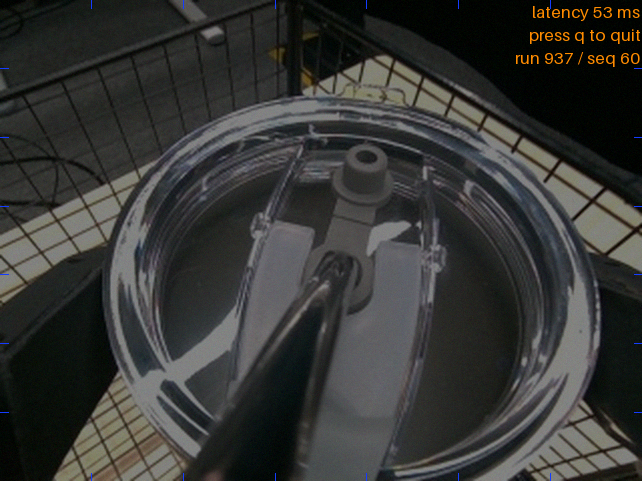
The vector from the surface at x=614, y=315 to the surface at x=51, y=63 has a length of 182.1 centimeters.
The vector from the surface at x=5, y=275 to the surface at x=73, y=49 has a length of 159.1 centimeters.
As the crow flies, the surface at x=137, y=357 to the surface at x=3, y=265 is 27.7 centimeters.
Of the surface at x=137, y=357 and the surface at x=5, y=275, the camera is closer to the surface at x=137, y=357.
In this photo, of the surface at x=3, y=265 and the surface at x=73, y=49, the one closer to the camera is the surface at x=3, y=265.
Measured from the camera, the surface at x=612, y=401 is 7.8 centimeters away.
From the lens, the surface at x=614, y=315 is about 7.8 centimeters away.
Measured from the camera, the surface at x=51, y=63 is 146.4 centimeters away.
